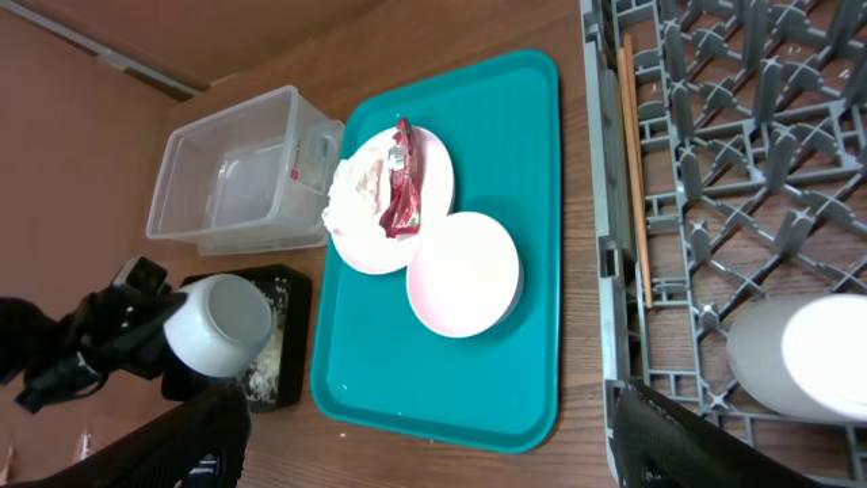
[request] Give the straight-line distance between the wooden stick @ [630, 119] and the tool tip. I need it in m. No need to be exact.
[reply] 0.37 metres
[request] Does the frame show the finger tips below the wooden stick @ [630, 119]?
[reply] yes
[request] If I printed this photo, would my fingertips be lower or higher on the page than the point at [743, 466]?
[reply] higher
